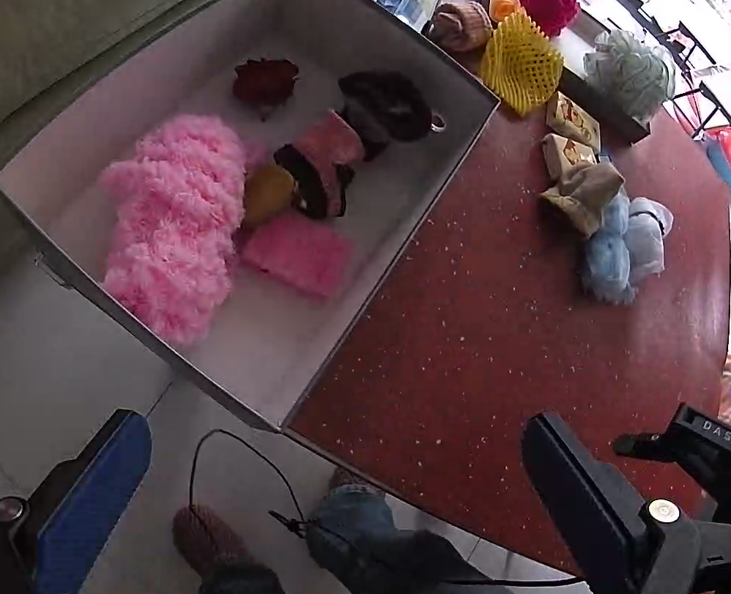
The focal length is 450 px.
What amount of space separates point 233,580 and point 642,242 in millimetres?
765

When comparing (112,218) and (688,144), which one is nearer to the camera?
(112,218)

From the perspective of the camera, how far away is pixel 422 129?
1.076 feet

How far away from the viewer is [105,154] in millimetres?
269

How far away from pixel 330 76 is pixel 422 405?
11.69 inches

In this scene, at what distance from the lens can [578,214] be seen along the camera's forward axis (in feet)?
1.341

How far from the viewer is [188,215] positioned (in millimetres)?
236

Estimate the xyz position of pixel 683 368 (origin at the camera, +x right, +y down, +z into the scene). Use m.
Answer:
(0.419, 0.095, 0.481)

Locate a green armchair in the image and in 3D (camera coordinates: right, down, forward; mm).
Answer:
[39,26], at (-416, -350, 390)

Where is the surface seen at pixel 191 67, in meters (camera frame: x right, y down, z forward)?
(-0.130, -0.175, 0.294)

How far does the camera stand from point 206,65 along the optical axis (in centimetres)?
31.1

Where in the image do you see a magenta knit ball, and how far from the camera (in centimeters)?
[548,0], 48.0 centimeters

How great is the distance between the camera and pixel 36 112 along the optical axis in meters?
0.469

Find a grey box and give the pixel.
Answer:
(467, 128)

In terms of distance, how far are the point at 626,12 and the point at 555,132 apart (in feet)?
6.799

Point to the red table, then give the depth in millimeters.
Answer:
(478, 340), 372 millimeters

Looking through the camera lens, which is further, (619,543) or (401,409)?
(401,409)

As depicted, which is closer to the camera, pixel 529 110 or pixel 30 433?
pixel 529 110

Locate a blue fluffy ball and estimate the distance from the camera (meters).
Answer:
(615, 242), 0.422 meters

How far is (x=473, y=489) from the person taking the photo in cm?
33.8

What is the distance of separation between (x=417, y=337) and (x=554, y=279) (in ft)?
0.563

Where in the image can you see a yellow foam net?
(520,62)

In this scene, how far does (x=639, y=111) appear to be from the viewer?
0.491 m
